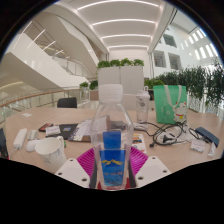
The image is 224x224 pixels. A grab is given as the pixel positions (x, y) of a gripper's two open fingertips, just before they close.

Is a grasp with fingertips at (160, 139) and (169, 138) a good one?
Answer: No

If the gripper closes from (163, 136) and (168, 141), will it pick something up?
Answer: Yes

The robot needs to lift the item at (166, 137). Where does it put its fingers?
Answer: [[162, 136], [167, 141]]

